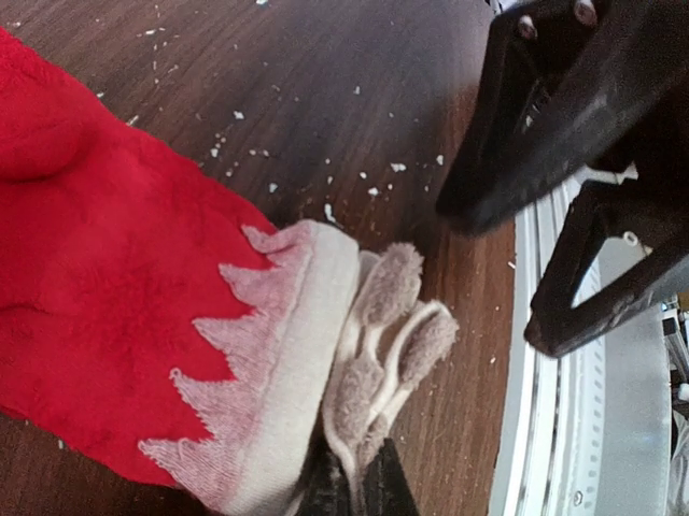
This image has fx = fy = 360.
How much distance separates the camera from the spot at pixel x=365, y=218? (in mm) 129 mm.
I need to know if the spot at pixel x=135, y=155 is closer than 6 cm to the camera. Nope.
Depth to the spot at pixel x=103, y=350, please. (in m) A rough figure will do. 0.06 m.
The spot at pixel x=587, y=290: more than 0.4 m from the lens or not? Nope.
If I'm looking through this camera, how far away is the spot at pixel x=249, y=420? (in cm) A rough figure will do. 7 cm.
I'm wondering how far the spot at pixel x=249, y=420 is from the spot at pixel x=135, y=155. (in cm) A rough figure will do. 7 cm.
